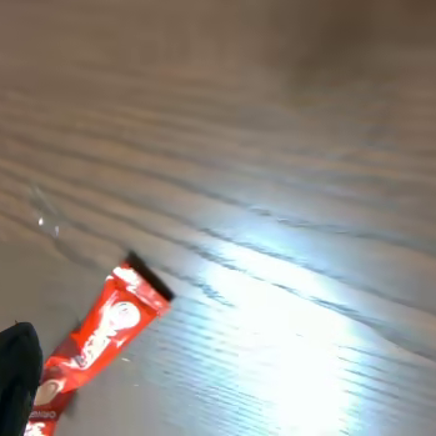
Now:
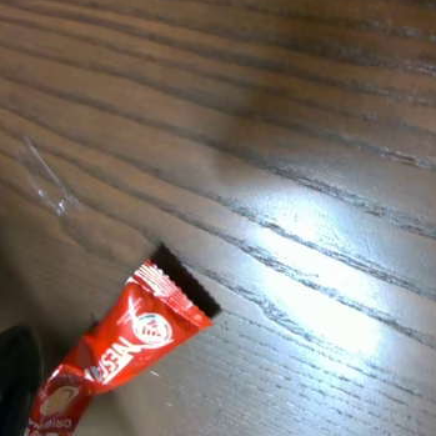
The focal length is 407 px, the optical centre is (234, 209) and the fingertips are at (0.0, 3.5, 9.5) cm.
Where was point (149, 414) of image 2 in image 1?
[119, 396]
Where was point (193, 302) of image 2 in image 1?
[155, 291]
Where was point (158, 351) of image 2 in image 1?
[129, 332]
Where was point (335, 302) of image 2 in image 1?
[268, 285]
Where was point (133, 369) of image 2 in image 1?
[109, 351]
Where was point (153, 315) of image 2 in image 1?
[125, 303]
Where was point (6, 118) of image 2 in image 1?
[18, 169]
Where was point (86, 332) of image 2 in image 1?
[72, 327]
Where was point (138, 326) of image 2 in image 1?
[114, 313]
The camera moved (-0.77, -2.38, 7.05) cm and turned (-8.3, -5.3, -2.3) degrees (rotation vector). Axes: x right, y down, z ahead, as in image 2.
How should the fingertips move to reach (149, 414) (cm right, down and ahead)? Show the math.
In image 1: (119, 396)
Lens distortion: small
With the camera's turn undone = (119, 396) rotated by (8.3, 5.3, 2.3) degrees = (158, 322)
Shift in y = 322 − 414 = -92 px
Pixels from centre = 322 − 209 = 113 px
Depth = (focal length × move down − pixels from centre × move ahead) ÷ shift = (407 × (-2.38) − 113 × 7.05) ÷ (-92) = (-968.66 − 796.65) ÷ (-92) = -1765.31 ÷ (-92) = 19.2 cm
Right of the camera = (x − centre x) × depth ÷ focal length = (149 − 234) × 19.2 ÷ 407 = -4.0 cm
Down from the camera = (y − centre y) × depth ÷ focal length = (414 − 209) × 19.2 ÷ 407 = 9.7 cm
Offset = (right, down, depth) − fingertips = (-4.0, 9.7, 19.2) − (0.0, 3.5, 9.5) = (-4.0, 6.2, 9.7) cm
Would the fingertips close on that exact spot? no
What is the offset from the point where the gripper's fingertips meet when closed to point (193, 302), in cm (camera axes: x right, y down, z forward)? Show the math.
In image 1: (155, 291)
Lens distortion: small
With the camera's turn undone = (155, 291) rotated by (8.3, 5.3, 2.3) degrees = (193, 228)
Shift in y = 228 − 302 = -74 px
Pixels from centre = 228 − 209 = 19 px
Depth = (focal length × move down − pixels from centre × move ahead) ÷ shift = (407 × (-2.38) − 19 × 7.05) ÷ (-74) = (-968.66 − 133.95) ÷ (-74) = -1102.61 ÷ (-74) = 14.9 cm
Right of the camera = (x − centre x) × depth ÷ focal length = (193 − 234) × 14.9 ÷ 407 = -1.5 cm
Down from the camera = (y − centre y) × depth ÷ focal length = (302 − 209) × 14.9 ÷ 407 = 3.4 cm
Offset = (right, down, depth) − fingertips = (-1.5, 3.4, 14.9) − (0.0, 3.5, 9.5) = (-1.5, -0.1, 5.4) cm
Would the fingertips close on that exact spot? no
